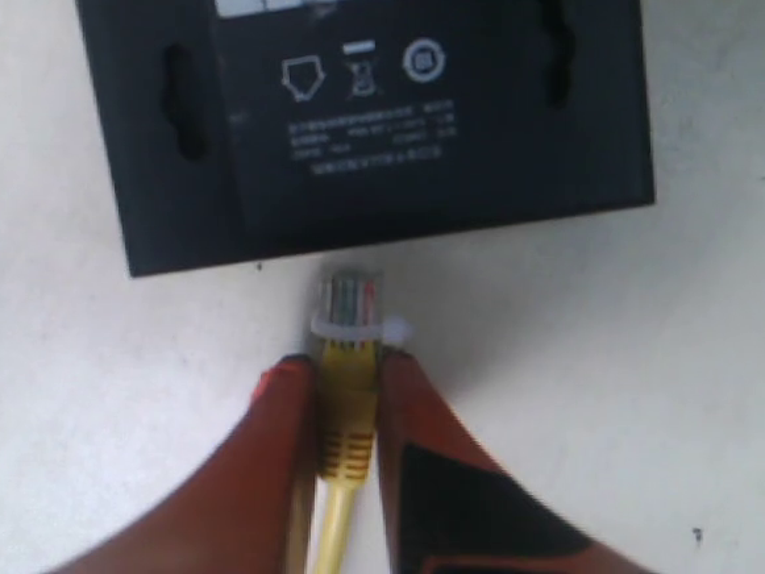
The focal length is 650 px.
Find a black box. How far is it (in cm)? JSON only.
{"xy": [304, 96], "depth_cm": 9.7}
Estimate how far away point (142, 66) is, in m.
0.097
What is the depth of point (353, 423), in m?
0.115
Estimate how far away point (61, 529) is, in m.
0.134
